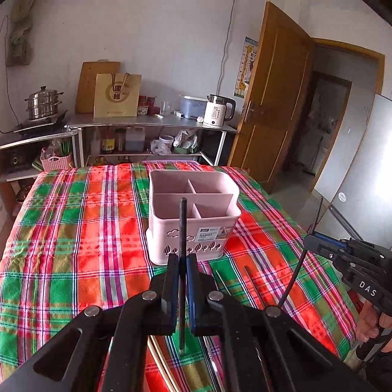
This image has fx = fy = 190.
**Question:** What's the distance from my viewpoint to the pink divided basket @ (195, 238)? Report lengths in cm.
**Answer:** The depth is 30.3 cm.

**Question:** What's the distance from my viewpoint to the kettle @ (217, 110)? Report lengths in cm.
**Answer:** The depth is 119.4 cm.

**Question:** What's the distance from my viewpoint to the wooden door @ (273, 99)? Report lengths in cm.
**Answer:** The depth is 132.1 cm.

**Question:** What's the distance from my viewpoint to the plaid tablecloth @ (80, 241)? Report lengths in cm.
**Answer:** The depth is 30.6 cm.

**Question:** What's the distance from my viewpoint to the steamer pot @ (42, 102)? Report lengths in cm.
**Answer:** The depth is 78.0 cm.

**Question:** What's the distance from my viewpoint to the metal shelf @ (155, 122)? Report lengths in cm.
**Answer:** The depth is 113.7 cm.

